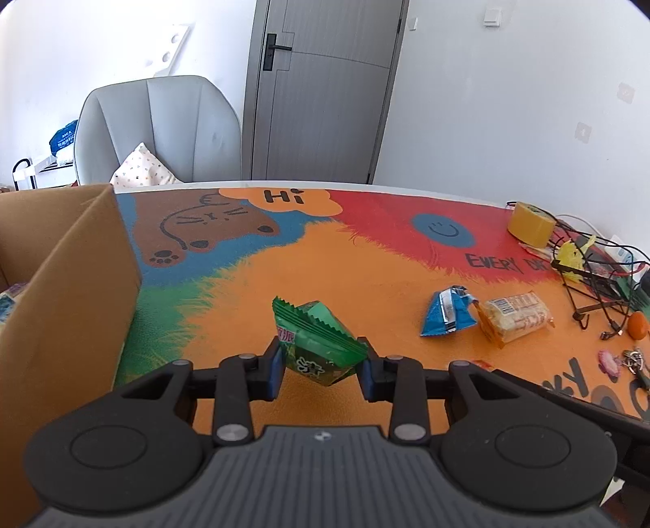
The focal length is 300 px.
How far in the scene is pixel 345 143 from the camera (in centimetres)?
172.6

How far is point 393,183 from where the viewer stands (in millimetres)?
1637

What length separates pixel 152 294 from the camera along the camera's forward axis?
21.0cm

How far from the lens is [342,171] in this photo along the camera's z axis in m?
1.846

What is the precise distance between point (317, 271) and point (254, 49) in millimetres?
1593

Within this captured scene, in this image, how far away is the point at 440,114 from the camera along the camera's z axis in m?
1.150

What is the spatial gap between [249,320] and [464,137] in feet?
3.864

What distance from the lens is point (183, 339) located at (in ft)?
0.601

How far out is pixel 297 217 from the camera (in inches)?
13.24

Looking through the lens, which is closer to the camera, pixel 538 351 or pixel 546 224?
pixel 538 351

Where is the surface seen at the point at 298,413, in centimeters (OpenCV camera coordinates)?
(-1.3, 7.9, 15.7)

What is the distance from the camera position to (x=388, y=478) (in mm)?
45

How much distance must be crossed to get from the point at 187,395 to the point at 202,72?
1743 mm

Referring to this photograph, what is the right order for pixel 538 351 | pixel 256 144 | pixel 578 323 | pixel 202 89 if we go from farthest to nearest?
pixel 256 144 → pixel 202 89 → pixel 578 323 → pixel 538 351

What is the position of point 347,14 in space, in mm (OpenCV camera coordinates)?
(144, -1426, 1219)

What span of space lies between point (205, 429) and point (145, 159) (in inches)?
27.03

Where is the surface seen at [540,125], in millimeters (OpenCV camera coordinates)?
(663, -443, 651)

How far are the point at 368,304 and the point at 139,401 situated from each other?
195mm

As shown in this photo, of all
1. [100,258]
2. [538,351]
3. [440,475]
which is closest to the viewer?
[440,475]

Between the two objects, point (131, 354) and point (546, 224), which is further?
point (546, 224)

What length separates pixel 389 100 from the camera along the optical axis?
158.6 centimetres

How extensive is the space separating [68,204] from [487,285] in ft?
1.207

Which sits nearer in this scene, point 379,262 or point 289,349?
point 289,349
